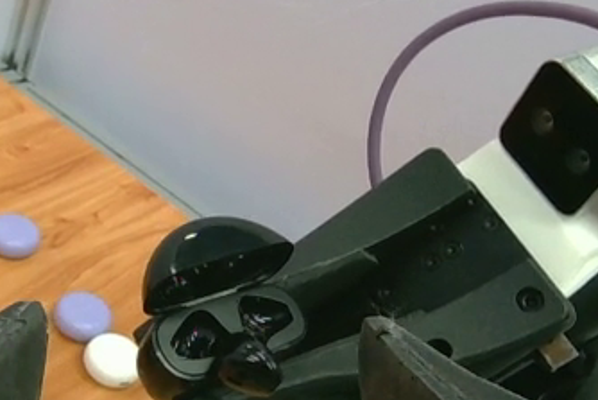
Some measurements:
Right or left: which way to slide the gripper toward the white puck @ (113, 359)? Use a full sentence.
Relative to my fingers, the white puck @ (113, 359) is on my left.
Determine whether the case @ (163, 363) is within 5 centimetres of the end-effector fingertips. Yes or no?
yes
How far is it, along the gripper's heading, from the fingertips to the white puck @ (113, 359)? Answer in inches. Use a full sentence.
Counting only the direction the gripper points, the white puck @ (113, 359) is ahead of the jaw tips by 8.0 inches.
